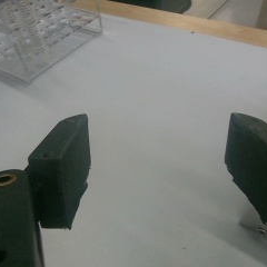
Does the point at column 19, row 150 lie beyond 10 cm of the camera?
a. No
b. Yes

b

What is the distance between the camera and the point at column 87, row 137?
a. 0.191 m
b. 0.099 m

b

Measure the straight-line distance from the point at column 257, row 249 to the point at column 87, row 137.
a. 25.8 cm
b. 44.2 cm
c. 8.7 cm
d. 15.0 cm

d

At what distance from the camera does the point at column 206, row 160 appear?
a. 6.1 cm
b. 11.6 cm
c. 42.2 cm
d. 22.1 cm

d

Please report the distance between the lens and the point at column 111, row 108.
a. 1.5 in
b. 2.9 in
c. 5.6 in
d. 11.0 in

d

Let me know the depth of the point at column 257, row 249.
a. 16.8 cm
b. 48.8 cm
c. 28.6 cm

a

